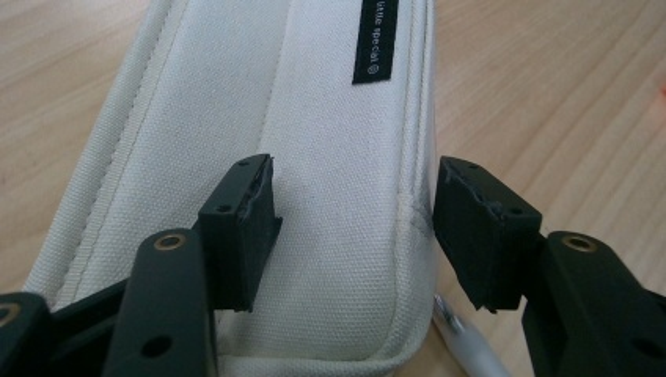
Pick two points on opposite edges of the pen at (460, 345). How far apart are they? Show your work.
Real size ≈ 1.1 cm
Endpoints: (450, 353), (478, 332)
Size in pixels = √((478 − 450)² + (353 − 332)²) = 35 px
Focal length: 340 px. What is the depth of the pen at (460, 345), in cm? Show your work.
Distance = focal length × real size / size in pixels = 340 × 1.1 / 35 = 10.7 cm
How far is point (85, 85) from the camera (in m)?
0.142
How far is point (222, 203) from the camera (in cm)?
7.8
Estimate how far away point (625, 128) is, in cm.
15.5
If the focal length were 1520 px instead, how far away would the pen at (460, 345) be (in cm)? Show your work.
Distance = focal length × real size / size in pixels = 1520 × 1.1 / 35 = 47.8 cm
